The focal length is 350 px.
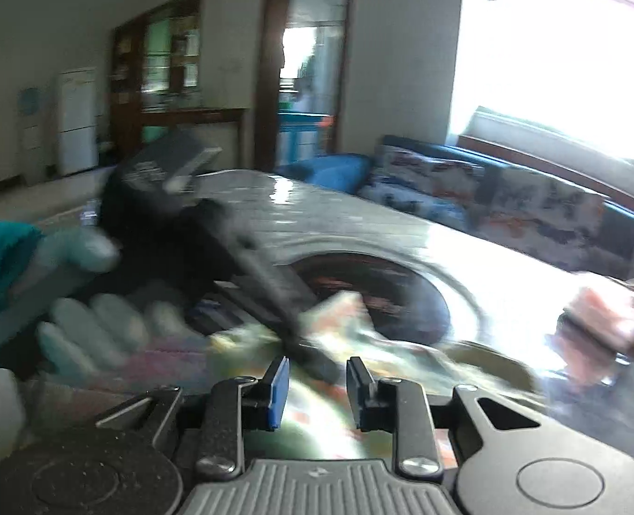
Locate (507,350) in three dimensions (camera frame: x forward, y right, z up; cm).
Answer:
(31.7, 20.1, -9.5)

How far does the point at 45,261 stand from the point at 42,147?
195.18 inches

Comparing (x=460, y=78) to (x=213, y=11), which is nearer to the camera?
(x=460, y=78)

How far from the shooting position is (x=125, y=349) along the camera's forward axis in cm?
16.3

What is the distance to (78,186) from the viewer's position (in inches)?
128.57

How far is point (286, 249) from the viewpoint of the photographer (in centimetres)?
49.1

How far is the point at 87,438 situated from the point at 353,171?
1932 mm

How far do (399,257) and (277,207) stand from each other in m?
0.27

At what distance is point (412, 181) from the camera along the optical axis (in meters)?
1.86

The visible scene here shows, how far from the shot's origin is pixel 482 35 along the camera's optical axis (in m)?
2.10

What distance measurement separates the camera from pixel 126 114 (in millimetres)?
3796

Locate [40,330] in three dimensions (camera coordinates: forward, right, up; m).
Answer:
(0.133, -0.142, -0.035)

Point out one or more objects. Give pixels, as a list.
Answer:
- garment (341, 331)

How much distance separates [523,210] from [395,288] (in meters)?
1.54

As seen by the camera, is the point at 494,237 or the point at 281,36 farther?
the point at 281,36

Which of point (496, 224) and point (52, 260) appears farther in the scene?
point (496, 224)

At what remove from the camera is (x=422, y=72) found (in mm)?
1883

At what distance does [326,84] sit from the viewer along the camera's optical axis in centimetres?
400.3
